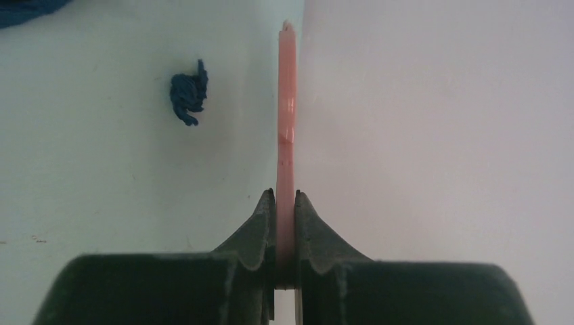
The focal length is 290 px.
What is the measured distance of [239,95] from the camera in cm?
28.2

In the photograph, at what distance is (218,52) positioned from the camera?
0.814ft

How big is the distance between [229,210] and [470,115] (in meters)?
0.266

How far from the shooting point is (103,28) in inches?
6.55

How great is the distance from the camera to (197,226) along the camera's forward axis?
266 millimetres

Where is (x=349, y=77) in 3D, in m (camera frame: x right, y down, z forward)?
(0.072, -0.102, 0.348)

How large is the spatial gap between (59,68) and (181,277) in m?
0.172

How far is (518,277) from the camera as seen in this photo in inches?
11.64

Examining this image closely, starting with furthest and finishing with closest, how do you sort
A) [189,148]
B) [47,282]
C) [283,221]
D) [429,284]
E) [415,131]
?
[415,131] > [189,148] > [47,282] > [283,221] > [429,284]

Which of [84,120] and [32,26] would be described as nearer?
[32,26]

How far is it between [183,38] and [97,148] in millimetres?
99

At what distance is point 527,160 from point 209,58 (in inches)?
12.20

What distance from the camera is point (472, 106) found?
0.961 ft

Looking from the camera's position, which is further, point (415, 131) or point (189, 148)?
point (415, 131)

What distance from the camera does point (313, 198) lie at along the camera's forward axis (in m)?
0.394

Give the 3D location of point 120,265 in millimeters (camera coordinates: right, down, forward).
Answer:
(-20, 12, 34)

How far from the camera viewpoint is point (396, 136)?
33.2cm

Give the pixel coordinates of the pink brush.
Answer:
[285, 101]
